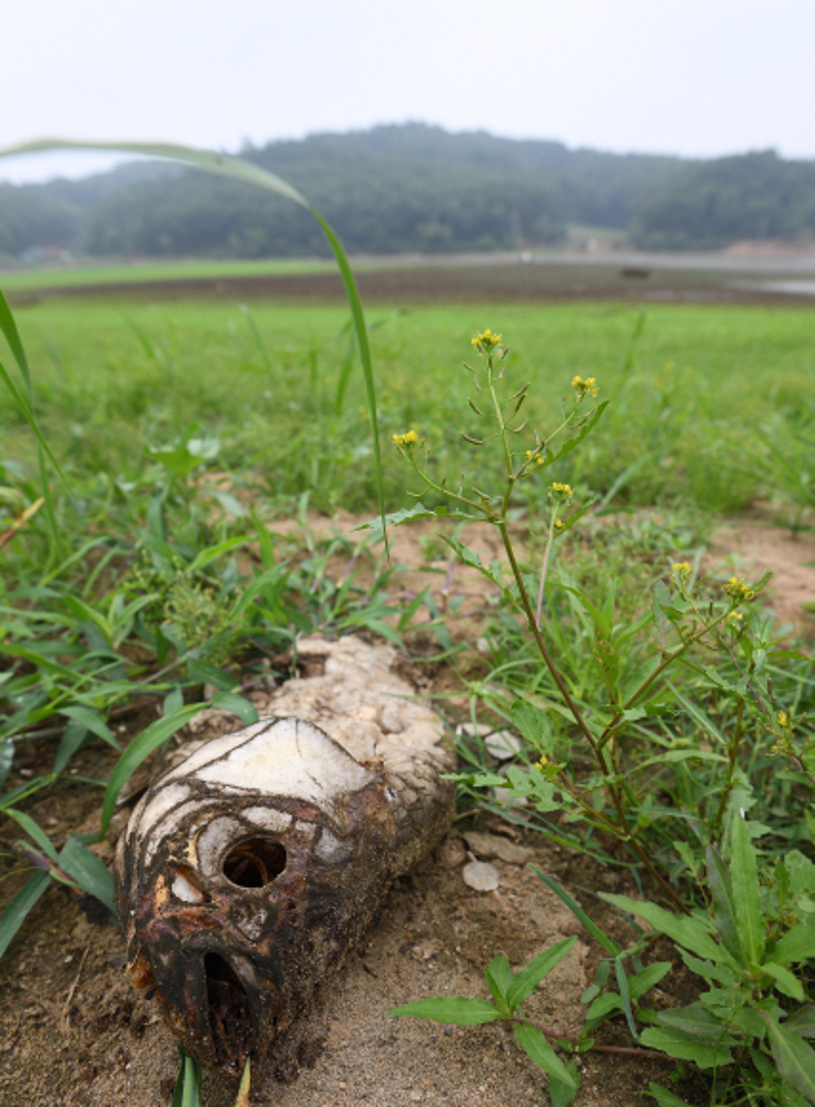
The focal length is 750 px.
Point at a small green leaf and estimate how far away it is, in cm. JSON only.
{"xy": [747, 894], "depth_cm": 34.1}
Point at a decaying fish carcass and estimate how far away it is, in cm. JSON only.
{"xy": [281, 852], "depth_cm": 42.1}
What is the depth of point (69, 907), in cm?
46.6
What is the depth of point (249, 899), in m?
0.376
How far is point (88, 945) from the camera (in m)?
0.442
